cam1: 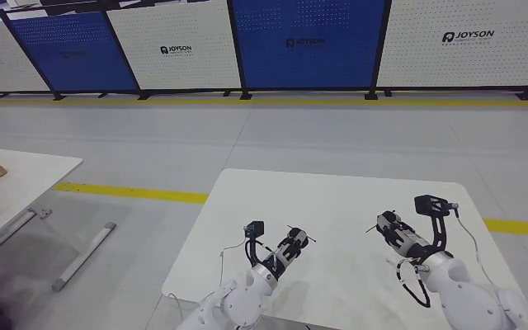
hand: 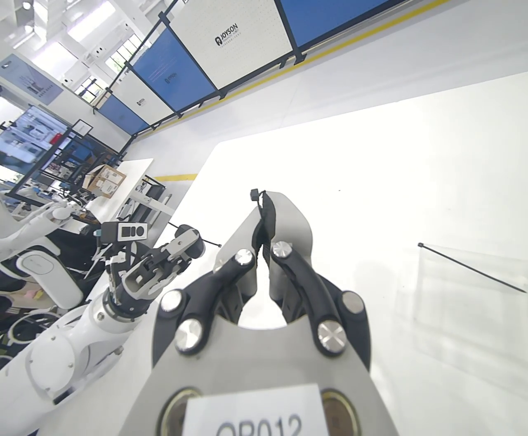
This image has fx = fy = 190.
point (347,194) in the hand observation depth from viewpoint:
0.4m
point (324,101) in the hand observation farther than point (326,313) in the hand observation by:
1.5m
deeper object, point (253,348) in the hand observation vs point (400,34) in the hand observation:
Point (400,34) in the hand observation
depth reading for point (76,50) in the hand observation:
3.6m
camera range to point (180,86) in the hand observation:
2.7m
